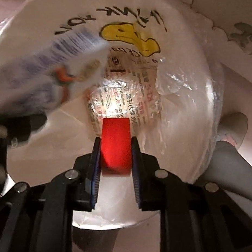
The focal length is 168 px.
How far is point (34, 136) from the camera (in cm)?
22.3
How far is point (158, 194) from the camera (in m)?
0.07
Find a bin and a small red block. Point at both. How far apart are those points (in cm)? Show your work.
Bin: pixel (199, 59), depth ≈ 10.9 cm
Small red block: pixel (116, 142), depth ≈ 11.0 cm
Difference across the image ≈ 8.4 cm
Depth difference = 11.0 − 10.9 = 0.1 cm
Distance = √(difference across the image² + depth difference²) = √(8.4² + 0.1²) = 8.4 cm
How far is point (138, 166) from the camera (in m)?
0.09
